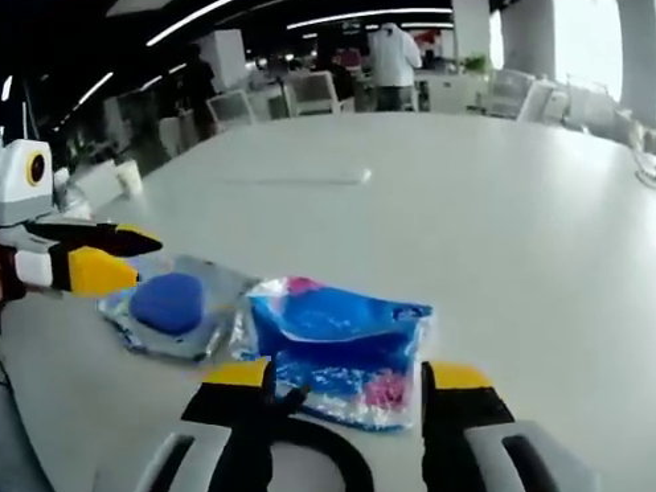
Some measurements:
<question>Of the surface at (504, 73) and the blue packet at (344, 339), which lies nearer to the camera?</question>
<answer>blue packet at (344, 339)</answer>
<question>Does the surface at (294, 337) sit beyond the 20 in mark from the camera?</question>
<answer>no</answer>
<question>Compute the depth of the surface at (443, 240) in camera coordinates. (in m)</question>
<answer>0.290</answer>
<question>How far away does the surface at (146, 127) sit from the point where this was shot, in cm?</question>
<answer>401.0</answer>
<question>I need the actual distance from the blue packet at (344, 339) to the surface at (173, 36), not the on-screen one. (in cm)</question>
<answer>609.7</answer>
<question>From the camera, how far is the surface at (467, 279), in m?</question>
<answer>0.238</answer>
